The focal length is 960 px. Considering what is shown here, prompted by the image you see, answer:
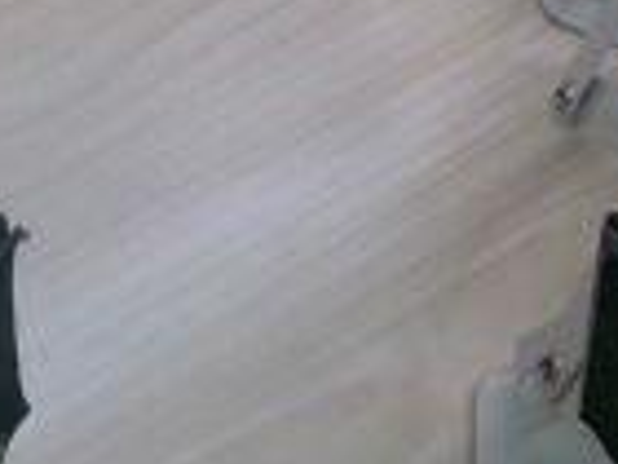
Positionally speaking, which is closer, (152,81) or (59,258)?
(59,258)

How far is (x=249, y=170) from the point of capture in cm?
25.8

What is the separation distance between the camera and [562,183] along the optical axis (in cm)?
28.1

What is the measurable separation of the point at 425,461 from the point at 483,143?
92 millimetres

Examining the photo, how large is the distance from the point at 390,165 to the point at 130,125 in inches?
2.86

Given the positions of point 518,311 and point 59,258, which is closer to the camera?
point 59,258

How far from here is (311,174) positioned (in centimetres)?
26.3

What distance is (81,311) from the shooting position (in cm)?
23.5

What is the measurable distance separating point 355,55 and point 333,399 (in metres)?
0.099

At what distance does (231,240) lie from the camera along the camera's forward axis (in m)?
0.250

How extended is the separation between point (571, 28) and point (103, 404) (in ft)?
0.588

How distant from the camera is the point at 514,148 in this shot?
11.08 inches

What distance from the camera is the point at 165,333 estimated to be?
0.238m

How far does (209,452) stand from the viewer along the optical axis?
232mm

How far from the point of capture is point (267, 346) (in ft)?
0.800

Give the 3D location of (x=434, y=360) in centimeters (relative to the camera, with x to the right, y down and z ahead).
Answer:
(3.2, 3.3, 25.4)

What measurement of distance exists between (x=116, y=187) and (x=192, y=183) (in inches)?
0.78

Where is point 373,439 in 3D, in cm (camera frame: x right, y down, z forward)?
(1.5, 5.2, 24.3)

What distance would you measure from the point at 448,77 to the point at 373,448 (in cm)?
11.0

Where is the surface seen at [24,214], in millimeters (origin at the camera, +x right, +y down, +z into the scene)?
(-73, -4, 238)
